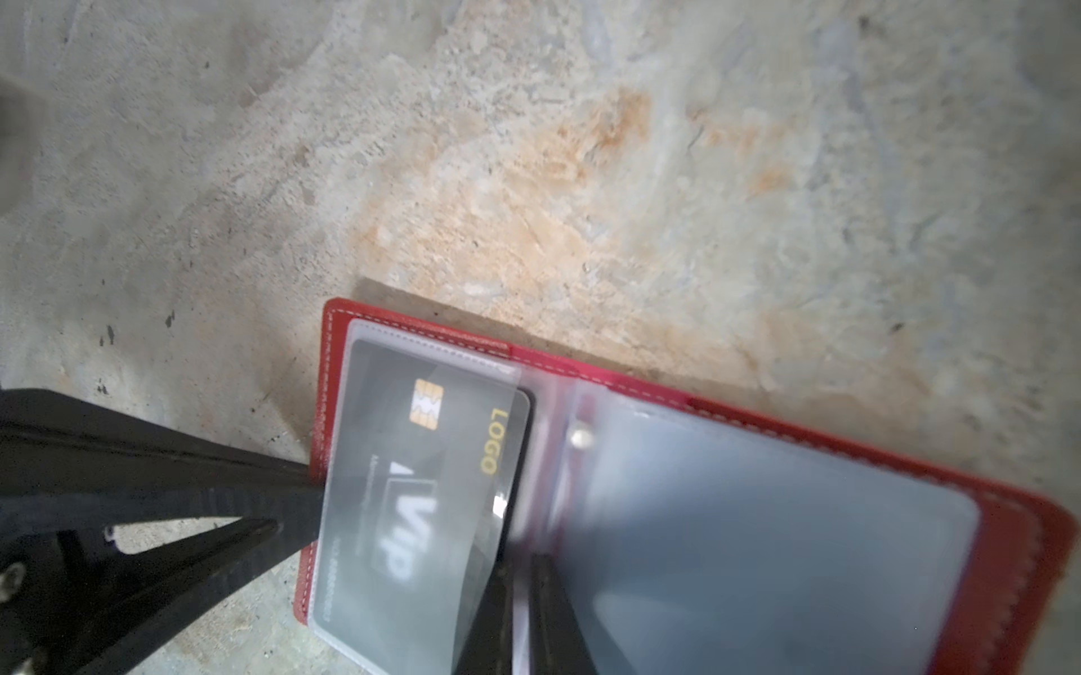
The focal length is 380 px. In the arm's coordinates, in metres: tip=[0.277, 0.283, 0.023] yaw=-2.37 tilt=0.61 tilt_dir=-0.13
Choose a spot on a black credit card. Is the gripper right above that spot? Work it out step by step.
Black credit card: at (433, 425)
Spot straight below the gripper: (528, 566)
Gap right in the picture ~ -0.026 m
Gap up in the picture ~ 0.035 m
Picture right, in the arm's axes = (cos(yaw), sin(yaw)) = (cos(-2.37), sin(-2.37)) = (-0.717, -0.697)
Picture up, in the arm's axes = (-sin(yaw), cos(yaw)) = (0.697, -0.717)
Move = gap right * picture right + gap up * picture up = -0.026 * (-0.717, -0.697) + 0.035 * (0.697, -0.717) = (0.043, -0.007) m
Target = tip + move = (0.277, 0.283) + (0.043, -0.007) = (0.320, 0.276) m
Distance to move = sqrt(0.043**2 + (-0.007)**2) = 0.044 m
Lined up (within 0.02 m)? 0.044 >= 0.02, so no
